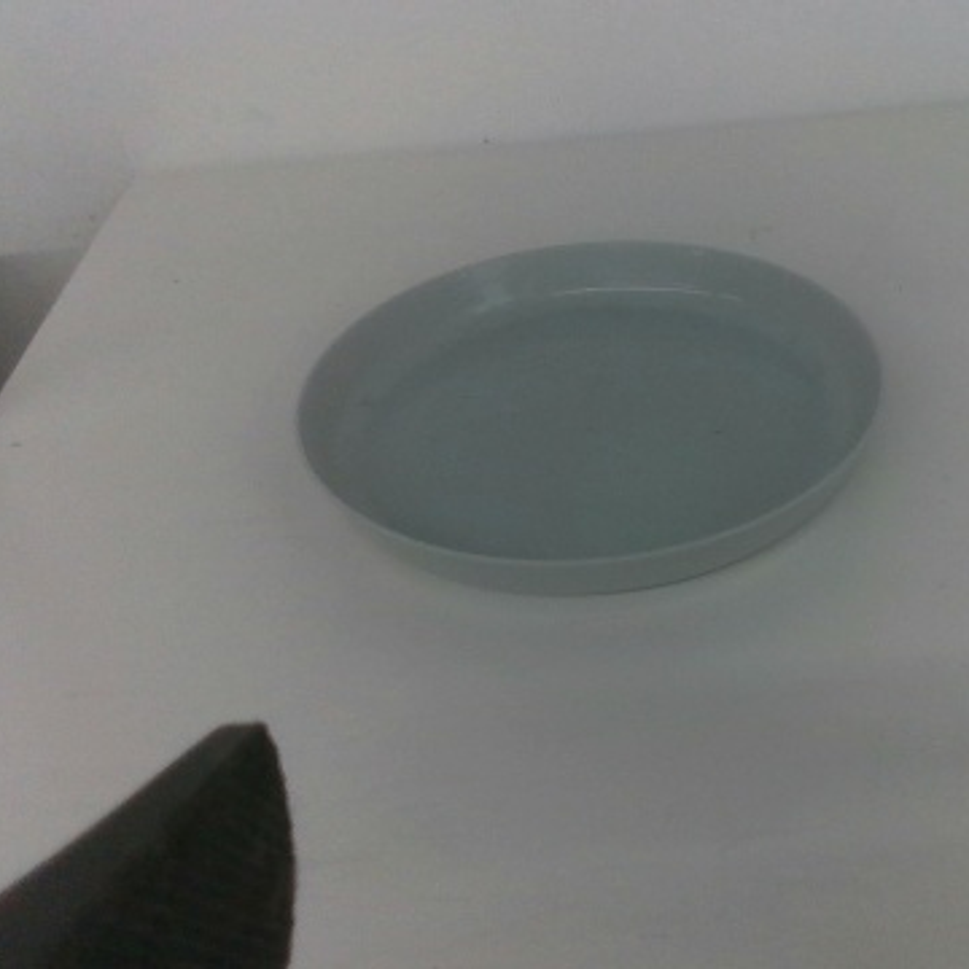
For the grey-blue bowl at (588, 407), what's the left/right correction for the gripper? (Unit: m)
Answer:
Left by 0.017 metres.
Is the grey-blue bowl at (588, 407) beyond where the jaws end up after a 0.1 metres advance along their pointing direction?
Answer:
Yes.
